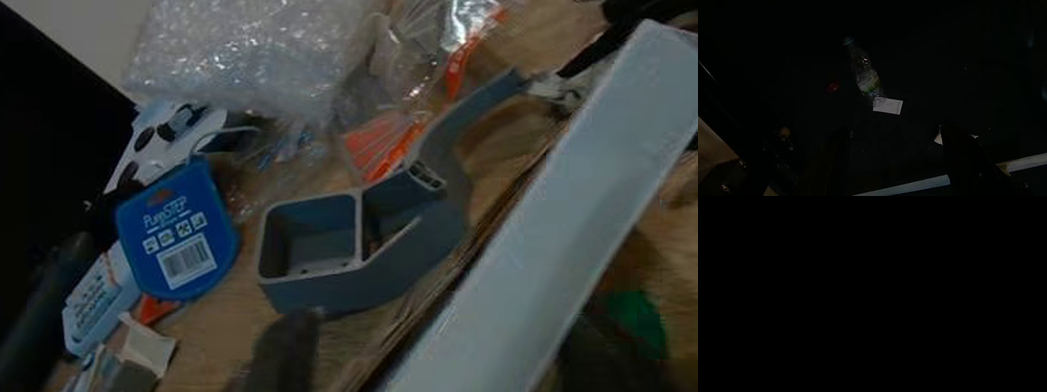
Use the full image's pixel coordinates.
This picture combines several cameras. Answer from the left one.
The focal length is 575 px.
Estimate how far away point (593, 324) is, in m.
0.089
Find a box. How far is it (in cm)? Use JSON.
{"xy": [529, 275], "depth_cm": 9.6}
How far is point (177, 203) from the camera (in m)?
0.393
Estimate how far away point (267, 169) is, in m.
0.394
